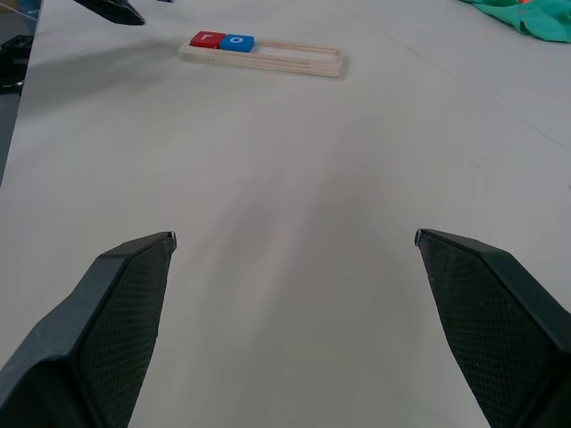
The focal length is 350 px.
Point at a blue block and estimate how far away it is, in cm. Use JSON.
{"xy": [235, 42], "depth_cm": 36.2}
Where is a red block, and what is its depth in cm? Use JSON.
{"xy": [207, 39], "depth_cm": 36.8}
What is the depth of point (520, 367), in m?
0.061
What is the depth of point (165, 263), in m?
0.095
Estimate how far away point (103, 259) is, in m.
0.072
